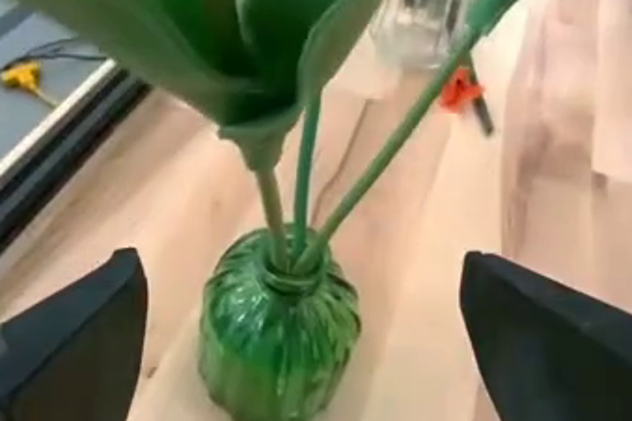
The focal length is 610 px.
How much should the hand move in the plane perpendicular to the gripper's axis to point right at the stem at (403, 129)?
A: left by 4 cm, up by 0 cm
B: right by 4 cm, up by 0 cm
B
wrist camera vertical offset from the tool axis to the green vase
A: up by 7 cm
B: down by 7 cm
B
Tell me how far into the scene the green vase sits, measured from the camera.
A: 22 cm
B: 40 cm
A
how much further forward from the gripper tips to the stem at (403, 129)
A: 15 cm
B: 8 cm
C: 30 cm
B
